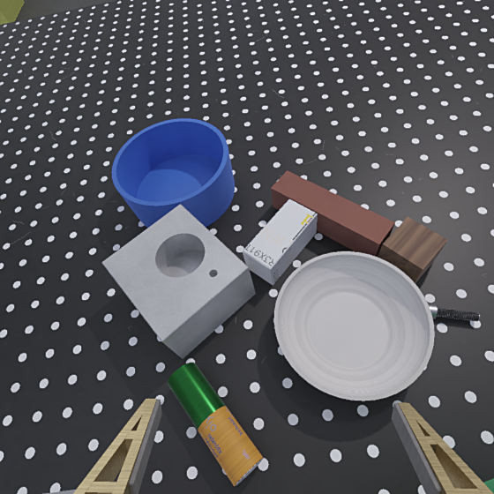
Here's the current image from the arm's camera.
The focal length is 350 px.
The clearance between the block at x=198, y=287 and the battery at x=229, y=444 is 1.0 centimetres.
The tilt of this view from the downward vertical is 32°.
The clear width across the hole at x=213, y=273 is 0.6 centimetres.
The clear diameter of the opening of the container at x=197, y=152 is 9.0 centimetres.
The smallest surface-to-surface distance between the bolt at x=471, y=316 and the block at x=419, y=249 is 1.5 centimetres.
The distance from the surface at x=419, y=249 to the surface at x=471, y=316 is 5.3 centimetres.
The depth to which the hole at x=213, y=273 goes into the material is 0.5 centimetres.
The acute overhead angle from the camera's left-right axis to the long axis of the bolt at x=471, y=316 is 11°.
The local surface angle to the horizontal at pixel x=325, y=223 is 90°.
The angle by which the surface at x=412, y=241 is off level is 0°.
